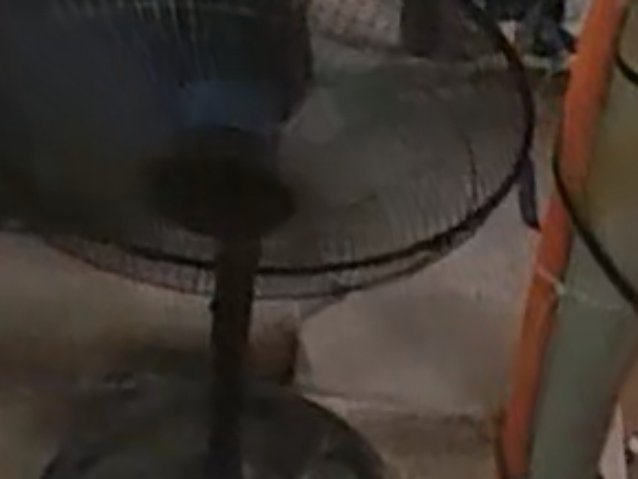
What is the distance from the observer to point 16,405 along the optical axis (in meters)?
1.654

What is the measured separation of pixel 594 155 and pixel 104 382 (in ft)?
3.362

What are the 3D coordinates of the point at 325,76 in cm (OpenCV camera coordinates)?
(0.7, -15.5, 132.7)

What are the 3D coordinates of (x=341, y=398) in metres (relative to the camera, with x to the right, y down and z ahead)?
(0.029, 0.200, 1.755)

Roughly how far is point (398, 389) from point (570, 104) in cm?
93.2

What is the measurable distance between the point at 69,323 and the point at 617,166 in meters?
1.078

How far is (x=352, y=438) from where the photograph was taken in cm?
159.3

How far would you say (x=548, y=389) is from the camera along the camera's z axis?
96.8 cm

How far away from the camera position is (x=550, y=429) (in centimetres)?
99.2

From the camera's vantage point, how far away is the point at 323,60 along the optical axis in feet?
4.342

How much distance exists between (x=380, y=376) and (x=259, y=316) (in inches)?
6.51

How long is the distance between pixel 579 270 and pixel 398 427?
0.898 meters

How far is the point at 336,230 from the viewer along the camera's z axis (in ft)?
3.590

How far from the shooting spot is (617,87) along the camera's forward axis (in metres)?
0.791

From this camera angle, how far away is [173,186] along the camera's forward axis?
957mm

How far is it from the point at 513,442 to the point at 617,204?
0.241m

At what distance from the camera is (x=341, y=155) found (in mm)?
1290

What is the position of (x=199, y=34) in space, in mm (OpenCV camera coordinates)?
(-80, -139, 958)
